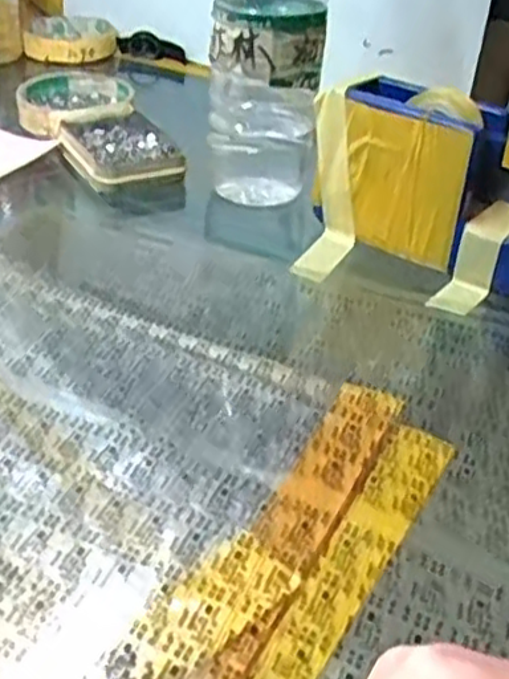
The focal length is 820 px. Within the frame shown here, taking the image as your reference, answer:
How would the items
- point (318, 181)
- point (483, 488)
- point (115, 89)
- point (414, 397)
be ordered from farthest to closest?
point (115, 89) → point (318, 181) → point (414, 397) → point (483, 488)

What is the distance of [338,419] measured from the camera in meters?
0.326

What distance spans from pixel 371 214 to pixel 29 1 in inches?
20.81

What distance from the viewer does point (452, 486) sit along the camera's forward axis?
0.307 metres

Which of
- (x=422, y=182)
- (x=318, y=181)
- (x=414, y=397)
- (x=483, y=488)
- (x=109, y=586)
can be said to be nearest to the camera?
(x=109, y=586)

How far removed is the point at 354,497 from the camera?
0.965 ft

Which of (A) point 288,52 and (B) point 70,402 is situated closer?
(B) point 70,402

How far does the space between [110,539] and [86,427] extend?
56 millimetres

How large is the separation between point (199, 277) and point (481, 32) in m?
0.280

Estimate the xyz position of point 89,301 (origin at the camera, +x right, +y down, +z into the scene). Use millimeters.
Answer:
(-78, -18, 387)

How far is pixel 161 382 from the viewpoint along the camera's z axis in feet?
1.111

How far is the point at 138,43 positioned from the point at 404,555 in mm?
614

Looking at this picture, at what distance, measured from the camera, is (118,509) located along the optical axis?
28.0cm

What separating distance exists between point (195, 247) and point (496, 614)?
340 millimetres

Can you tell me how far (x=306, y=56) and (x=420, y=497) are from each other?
264 mm

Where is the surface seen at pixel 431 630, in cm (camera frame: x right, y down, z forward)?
(5.4, 8.8, 25.9)

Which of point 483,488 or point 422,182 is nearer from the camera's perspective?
point 483,488

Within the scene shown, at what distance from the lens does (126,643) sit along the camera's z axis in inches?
9.46

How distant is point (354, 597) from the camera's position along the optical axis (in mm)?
263

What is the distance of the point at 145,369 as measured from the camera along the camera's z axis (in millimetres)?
345

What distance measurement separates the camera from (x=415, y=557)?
0.279 metres

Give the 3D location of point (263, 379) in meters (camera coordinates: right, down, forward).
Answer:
(0.004, 0.017, 0.345)

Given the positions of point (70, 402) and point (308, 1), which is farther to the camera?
point (308, 1)
